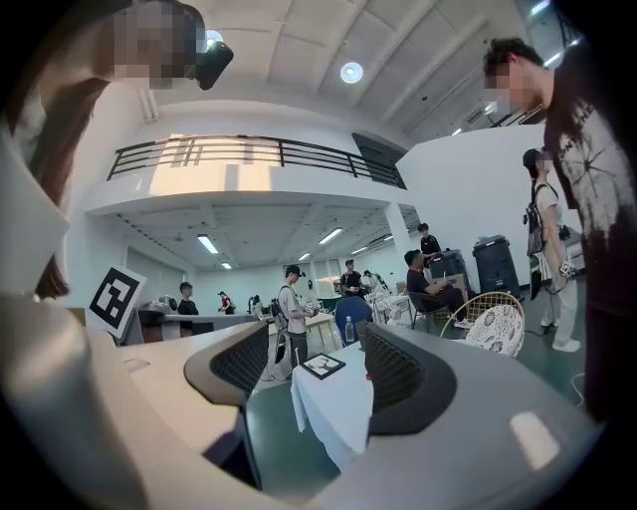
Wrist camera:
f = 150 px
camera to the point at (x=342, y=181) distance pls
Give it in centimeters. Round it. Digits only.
243
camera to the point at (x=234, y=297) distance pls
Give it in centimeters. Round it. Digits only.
562
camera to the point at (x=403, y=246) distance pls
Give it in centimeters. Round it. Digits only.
264
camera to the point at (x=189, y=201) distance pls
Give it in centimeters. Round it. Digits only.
161
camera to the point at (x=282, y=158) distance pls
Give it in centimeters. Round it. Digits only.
227
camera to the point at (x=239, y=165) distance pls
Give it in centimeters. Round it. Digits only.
178
